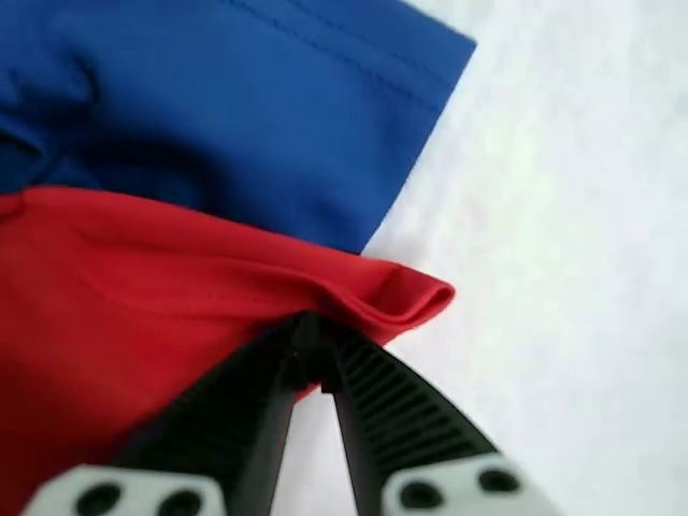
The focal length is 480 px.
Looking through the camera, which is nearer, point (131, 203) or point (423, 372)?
point (131, 203)

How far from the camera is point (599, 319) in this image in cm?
13.1

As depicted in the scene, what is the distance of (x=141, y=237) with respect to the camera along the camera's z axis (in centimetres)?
11.5

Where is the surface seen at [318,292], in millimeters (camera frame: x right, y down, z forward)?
(-6, 9, 123)

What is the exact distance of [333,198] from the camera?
0.121 metres

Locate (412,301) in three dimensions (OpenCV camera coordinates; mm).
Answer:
(17, 11, 123)

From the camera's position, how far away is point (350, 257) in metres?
0.123

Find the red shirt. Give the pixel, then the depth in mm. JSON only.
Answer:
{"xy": [129, 312], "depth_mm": 121}

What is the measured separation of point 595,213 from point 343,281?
6.9 centimetres

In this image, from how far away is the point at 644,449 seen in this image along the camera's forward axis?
0.438 feet

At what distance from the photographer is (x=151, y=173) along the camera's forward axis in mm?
118

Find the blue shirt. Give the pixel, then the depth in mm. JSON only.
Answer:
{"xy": [248, 119], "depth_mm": 114}

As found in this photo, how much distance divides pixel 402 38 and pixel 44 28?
0.082 m

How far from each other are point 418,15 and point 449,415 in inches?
3.66

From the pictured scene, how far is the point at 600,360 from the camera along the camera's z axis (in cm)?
13.2

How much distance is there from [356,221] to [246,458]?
0.063 metres

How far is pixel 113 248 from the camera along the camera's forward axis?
4.60 inches
